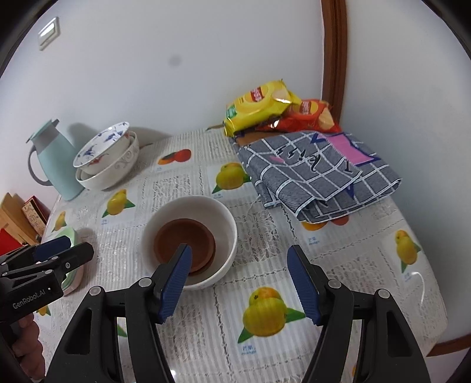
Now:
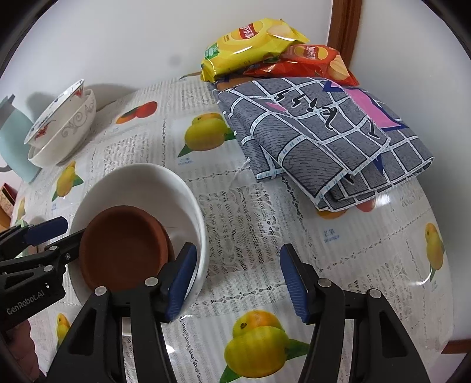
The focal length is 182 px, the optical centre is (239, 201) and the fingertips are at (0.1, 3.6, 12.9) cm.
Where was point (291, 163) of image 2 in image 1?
[282, 195]
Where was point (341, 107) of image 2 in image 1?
[324, 153]
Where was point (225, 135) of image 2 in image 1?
[243, 179]
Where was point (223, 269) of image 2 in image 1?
[243, 260]
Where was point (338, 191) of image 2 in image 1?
[316, 211]
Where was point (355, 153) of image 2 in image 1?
[329, 186]
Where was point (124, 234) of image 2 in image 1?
[184, 236]
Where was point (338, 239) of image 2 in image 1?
[318, 243]
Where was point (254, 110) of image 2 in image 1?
[262, 163]
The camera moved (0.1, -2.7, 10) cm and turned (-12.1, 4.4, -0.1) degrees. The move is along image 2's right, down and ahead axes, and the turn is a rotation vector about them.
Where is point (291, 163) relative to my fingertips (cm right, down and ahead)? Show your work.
In image 1: (282, 195)
Lens distortion: small
Corrected for the turn = (282, 195) rotated by (12.1, -4.4, 0.1) degrees = (269, 156)
Shift in x = 269 - 291 = -22 px
Pixels from centre = 269 - 239 = 30 px
Depth = (focal length · move right - pixels from centre · move ahead) / shift = (182 · 0.1 - 30 · 10) / (-22) = (18.2 - 300) / (-22) = -281.8 / (-22) = 12.8 cm
Right of the camera ≈ 3.8 cm
Down from the camera ≈ -2.8 cm
Offset = (right, down, depth) - fingertips = (3.8, -2.8, 12.8) - (0.1, 3.6, 12.9) = (3.7, -6.4, -0.1) cm
If I closed now, would that point be between the fingertips? no
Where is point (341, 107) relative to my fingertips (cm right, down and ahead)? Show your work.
In image 1: (324, 153)
Lens distortion: too large to triangulate
Estimated depth ≈ 18.5 cm
Right of the camera ≈ 13.2 cm
Down from the camera ≈ -12.1 cm
Offset = (right, down, depth) - fingertips = (13.2, -12.1, 18.5) - (0.1, 3.6, 12.9) = (13.1, -15.7, 5.6) cm
If I closed now, would that point be between the fingertips? no
